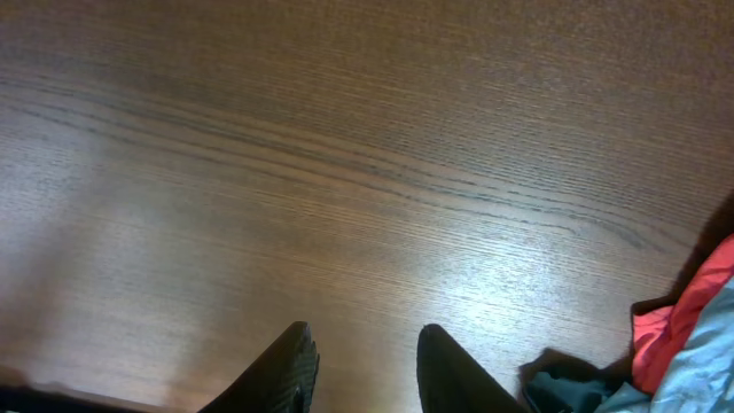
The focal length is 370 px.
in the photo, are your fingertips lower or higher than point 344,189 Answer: lower
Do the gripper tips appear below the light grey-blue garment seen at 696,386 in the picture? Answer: no
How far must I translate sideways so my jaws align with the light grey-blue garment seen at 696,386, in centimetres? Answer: right: 23.5
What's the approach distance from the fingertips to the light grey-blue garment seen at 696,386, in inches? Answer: 4.5
